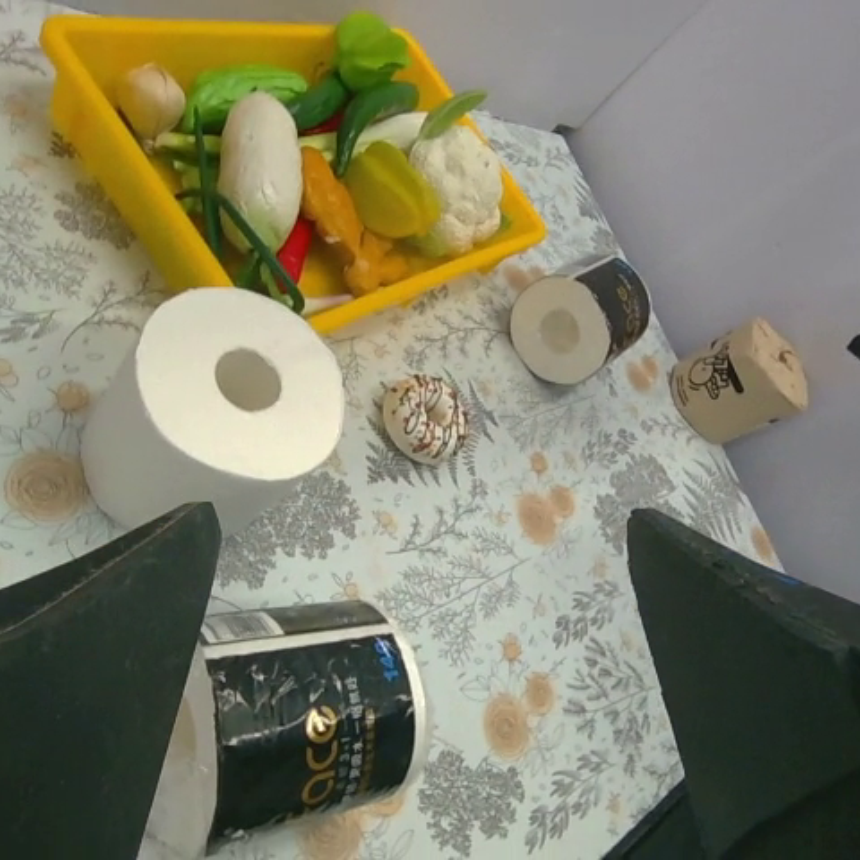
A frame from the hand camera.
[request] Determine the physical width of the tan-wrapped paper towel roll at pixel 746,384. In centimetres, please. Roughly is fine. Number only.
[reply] 14
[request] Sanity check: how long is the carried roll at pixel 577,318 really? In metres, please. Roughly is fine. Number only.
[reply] 0.13
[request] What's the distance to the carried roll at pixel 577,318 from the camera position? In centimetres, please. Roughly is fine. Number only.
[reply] 61
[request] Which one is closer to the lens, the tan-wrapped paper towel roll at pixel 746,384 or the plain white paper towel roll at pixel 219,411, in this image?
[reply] plain white paper towel roll
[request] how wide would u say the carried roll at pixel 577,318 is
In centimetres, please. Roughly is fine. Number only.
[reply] 9
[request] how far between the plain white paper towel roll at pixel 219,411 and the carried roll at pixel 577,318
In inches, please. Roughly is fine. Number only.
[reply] 15
